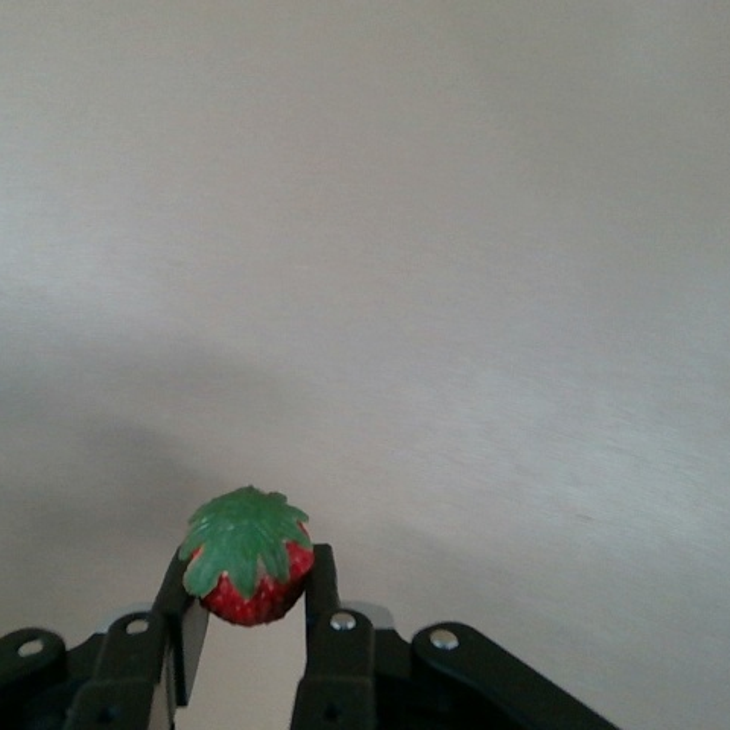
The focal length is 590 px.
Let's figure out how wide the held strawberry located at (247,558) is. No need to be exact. 3cm
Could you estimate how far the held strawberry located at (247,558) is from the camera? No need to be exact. 14cm
